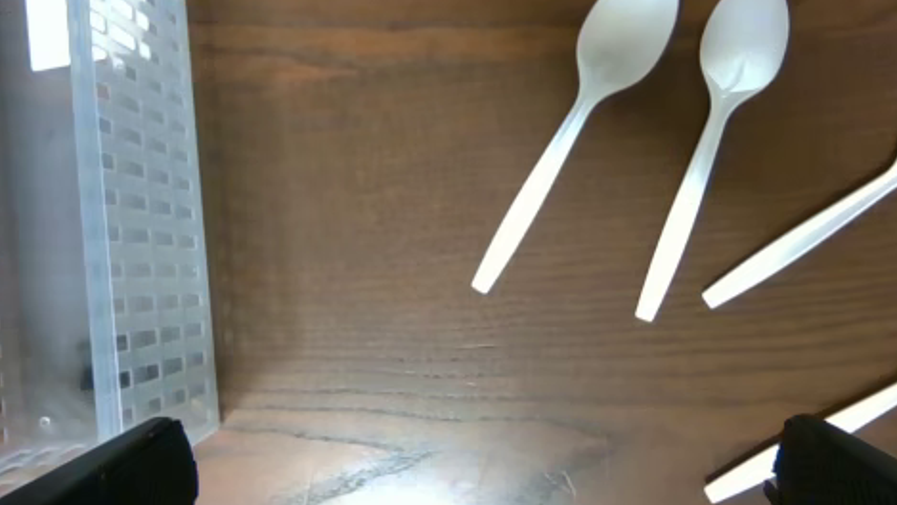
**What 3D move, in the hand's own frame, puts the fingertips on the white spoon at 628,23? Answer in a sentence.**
Shift 6.8 cm right, 4.4 cm up and 22.1 cm forward.

